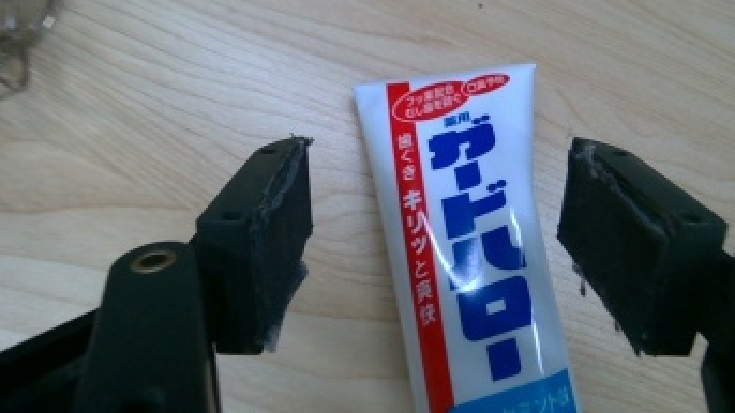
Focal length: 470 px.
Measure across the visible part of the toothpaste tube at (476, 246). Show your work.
Actual size ≈ 4.0 cm
Endpoints: (391, 257), (540, 238)
Size in pixels = √((540 - 391)² + (257 - 238)²) = 150 px
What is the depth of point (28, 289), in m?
0.13
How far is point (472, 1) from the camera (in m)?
0.19
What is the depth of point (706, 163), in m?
0.17
